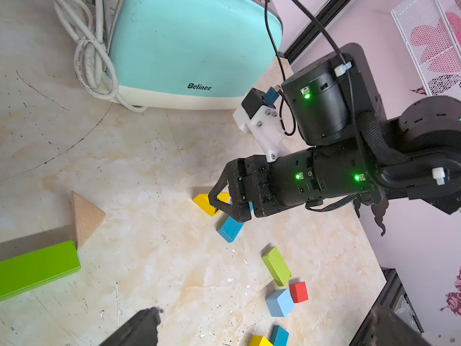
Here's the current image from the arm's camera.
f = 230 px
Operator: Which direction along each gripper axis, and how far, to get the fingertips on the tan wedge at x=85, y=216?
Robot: Left: 18.9 cm; down: 4.6 cm; forward: 14.8 cm
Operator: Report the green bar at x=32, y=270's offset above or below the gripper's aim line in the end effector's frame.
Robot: Down: 6.6 cm
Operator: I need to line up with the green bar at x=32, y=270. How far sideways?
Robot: Left: 20.8 cm
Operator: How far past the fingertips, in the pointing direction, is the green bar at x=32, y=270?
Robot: 9.4 cm
